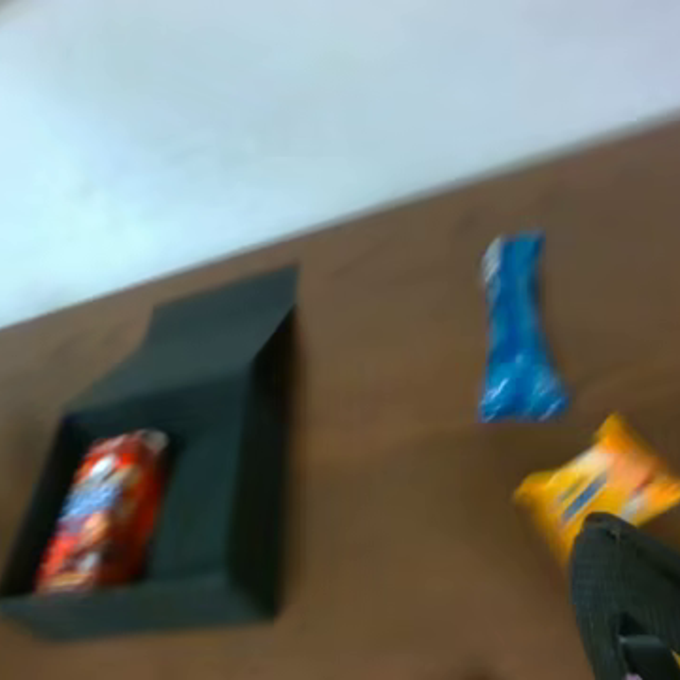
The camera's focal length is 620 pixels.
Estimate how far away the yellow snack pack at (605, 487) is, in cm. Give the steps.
Real span ≈ 9.0 cm
Opposite edges: (544, 531), (652, 454)
Span in pixels = √((652 − 544)² + (531 − 454)²) = 133 px
Depth = focal length × real span ÷ span in pixels = 620 × 9.0 ÷ 133 = 42.0 cm
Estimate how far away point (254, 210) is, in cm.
77.3
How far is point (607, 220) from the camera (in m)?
0.568
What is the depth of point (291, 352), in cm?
61.8
